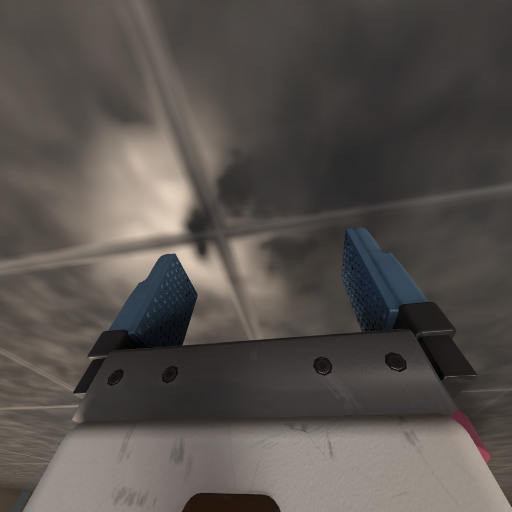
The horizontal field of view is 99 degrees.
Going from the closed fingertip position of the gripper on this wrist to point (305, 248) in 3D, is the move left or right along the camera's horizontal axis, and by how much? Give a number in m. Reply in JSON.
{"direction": "right", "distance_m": 0.030}

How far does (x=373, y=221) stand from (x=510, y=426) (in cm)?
55.6

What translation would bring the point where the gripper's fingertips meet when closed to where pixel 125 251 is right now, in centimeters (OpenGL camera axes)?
(-9.4, 0.9, -1.9)

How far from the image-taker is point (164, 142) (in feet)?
0.35

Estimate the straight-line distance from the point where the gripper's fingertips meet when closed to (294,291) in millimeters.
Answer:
54

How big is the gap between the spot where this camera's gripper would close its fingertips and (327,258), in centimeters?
5.0

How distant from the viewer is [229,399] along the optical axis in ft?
0.18

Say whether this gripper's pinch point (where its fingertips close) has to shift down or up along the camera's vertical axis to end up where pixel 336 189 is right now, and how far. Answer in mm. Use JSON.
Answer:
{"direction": "up", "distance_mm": 43}

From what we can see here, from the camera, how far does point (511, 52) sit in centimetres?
8.2

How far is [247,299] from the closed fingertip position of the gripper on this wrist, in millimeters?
58

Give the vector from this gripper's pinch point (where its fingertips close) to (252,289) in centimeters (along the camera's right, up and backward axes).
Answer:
(-0.6, -2.0, -4.0)

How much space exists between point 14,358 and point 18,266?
0.625 ft

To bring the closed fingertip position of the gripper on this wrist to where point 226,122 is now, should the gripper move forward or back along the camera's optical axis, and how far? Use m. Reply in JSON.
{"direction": "back", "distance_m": 0.032}

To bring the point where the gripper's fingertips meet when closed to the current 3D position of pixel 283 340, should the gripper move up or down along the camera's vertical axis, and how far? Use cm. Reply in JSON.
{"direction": "down", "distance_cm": 1.9}

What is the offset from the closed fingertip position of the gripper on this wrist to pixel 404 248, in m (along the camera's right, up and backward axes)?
(0.094, 0.011, -0.011)

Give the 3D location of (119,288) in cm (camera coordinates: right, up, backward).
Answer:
(-11.0, -2.6, -17.5)

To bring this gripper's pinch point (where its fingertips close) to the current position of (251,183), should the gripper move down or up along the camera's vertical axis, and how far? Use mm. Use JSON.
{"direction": "up", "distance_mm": 46}

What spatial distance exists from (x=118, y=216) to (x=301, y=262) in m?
0.12

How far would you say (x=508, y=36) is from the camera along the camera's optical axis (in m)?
0.08

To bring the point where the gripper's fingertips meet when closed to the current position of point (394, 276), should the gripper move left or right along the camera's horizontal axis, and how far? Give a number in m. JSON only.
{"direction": "right", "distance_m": 0.049}
